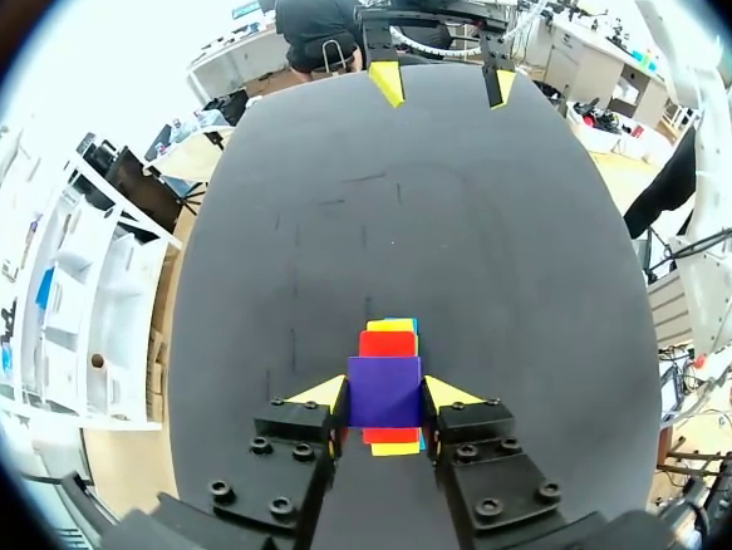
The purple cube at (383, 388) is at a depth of 0.10 metres.
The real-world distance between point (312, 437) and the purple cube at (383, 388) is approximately 0.04 metres.
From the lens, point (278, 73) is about 2.28 metres away.
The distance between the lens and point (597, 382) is 0.19 metres.
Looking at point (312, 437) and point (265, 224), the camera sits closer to point (312, 437).
